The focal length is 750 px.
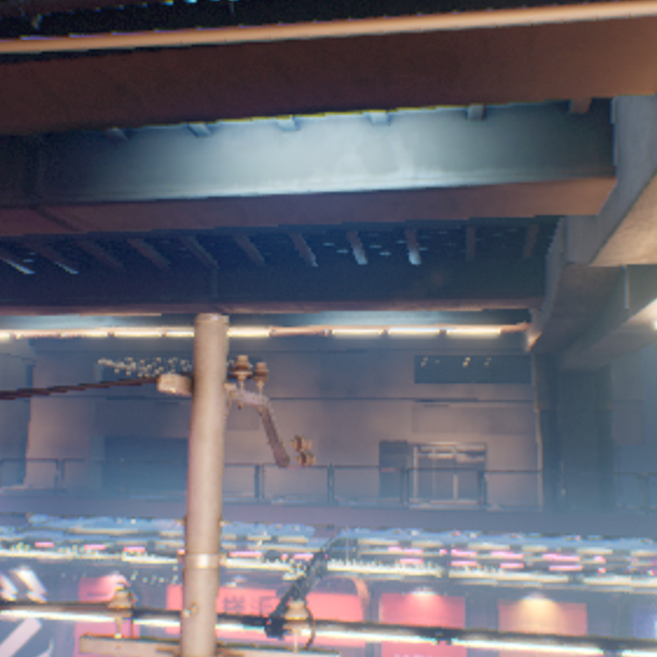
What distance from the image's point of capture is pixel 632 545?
16976 millimetres

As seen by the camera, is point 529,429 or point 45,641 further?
point 529,429

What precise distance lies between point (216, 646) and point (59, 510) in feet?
80.3

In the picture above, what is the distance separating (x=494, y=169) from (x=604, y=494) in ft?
75.7

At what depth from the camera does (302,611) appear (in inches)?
170

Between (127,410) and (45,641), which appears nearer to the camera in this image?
(45,641)

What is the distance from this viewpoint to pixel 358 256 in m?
24.4

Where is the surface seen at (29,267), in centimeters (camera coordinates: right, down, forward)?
(-1093, -226, 2699)

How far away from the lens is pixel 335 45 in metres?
8.79

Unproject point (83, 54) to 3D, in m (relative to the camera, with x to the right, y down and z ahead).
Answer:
(-3.06, -3.42, 9.14)

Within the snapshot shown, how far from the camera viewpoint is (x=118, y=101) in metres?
10.3

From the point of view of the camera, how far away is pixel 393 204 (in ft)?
48.5

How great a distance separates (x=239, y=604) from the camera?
81.2 feet

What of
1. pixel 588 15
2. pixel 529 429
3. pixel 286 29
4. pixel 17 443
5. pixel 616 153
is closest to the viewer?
pixel 588 15

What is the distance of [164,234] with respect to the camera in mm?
22901

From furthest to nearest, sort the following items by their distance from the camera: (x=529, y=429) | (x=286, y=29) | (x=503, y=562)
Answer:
(x=529, y=429), (x=503, y=562), (x=286, y=29)

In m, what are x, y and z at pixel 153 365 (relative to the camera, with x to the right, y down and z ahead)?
(-11.77, 2.41, 49.87)

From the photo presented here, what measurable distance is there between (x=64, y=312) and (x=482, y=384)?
1017 inches

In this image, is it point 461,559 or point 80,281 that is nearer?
point 461,559

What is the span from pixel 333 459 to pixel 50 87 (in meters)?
37.8

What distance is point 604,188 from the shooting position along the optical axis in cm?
1369

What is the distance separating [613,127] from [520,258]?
11133 mm

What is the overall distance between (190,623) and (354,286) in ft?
69.9
